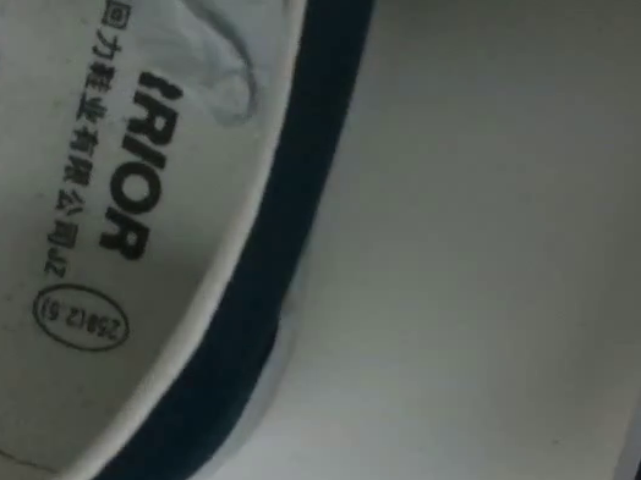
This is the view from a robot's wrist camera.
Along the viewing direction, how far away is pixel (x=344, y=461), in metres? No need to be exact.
About 0.21 m.
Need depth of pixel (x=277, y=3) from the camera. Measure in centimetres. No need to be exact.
About 19 cm.
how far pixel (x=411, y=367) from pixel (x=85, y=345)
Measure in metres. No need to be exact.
About 0.06 m.
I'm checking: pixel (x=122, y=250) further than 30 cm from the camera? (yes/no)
No.
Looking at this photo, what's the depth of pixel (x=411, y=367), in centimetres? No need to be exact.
About 21 cm.
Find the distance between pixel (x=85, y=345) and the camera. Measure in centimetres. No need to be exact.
About 20 cm.
